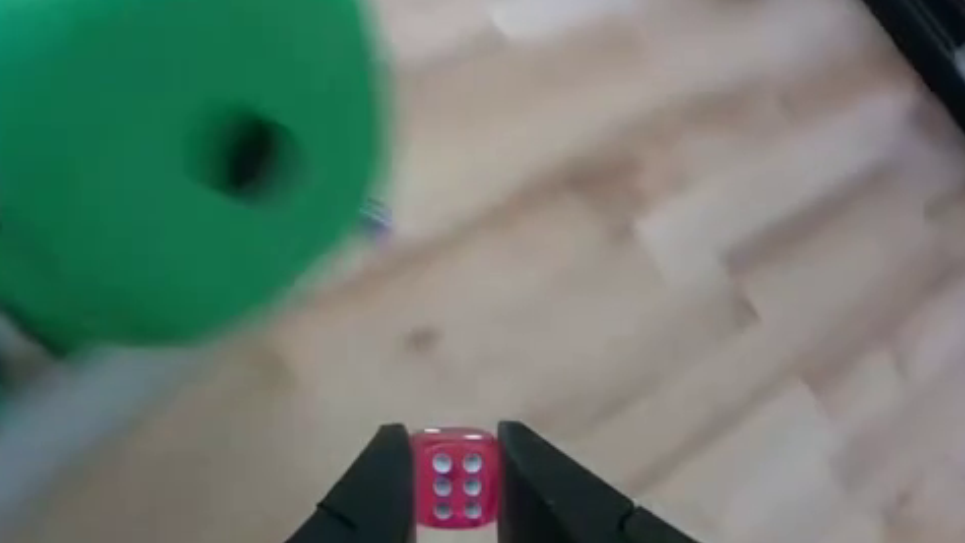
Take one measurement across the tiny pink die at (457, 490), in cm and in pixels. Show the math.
Physical size ≈ 1.7 cm
Endpoints: (454, 429), (460, 529)
Size in the image = sqrt((460 - 454)^2 + (529 - 429)^2) = 100 px
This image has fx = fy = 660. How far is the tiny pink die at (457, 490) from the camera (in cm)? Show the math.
Depth = focal length * physical size / size in the image = 660 * 1.7 / 100 = 11.2 cm
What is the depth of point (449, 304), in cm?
35.0
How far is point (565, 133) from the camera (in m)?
0.405
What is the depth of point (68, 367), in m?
0.292
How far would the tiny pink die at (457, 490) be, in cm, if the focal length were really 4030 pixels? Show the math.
Depth = focal length * physical size / size in the image = 4030 * 1.7 / 100 = 68.5 cm
